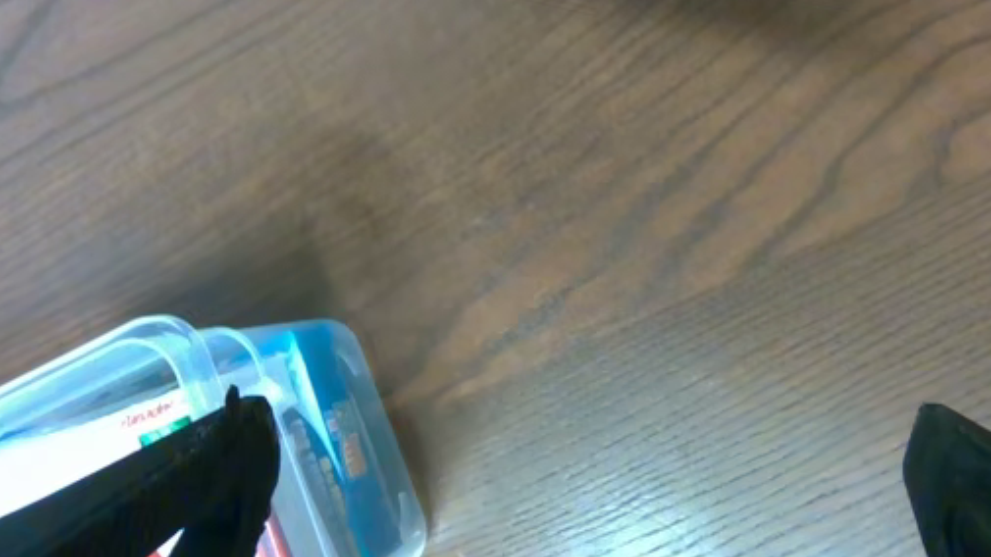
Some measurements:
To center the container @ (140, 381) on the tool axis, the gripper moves 158mm left and 72mm down.
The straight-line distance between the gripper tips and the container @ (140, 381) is 202mm.
